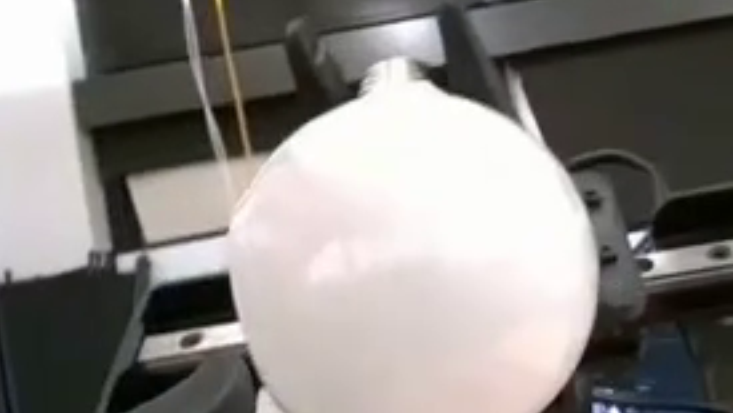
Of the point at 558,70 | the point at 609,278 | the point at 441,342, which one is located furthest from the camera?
the point at 558,70

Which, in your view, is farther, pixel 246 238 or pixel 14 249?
pixel 14 249

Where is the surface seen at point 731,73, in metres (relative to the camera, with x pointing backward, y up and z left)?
(-3.359, 0.539, -1.475)

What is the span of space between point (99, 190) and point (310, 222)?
147.08 inches

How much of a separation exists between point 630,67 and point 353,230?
3.533 m

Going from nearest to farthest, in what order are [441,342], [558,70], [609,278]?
[441,342]
[609,278]
[558,70]

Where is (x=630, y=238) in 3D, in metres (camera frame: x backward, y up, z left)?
(-0.240, -0.009, -0.076)

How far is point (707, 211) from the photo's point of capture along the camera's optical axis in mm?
235

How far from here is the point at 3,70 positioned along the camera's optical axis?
3.614 meters

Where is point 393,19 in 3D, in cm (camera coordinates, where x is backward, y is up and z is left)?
(-357.5, 76.1, -12.1)

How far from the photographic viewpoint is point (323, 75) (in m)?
0.195

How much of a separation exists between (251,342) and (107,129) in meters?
3.773

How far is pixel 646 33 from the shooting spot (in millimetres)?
3433

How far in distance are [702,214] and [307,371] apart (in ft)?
0.510

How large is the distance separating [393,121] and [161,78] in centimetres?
369.1

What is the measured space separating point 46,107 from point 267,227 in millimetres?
3693

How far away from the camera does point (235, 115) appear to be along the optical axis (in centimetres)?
362.3

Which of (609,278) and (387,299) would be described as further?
(609,278)

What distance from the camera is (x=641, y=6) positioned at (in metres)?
3.422

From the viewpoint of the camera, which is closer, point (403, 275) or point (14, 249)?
point (403, 275)

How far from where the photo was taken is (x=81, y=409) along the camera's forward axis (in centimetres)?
286.3

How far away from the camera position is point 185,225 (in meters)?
3.653

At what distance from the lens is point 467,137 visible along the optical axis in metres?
0.122
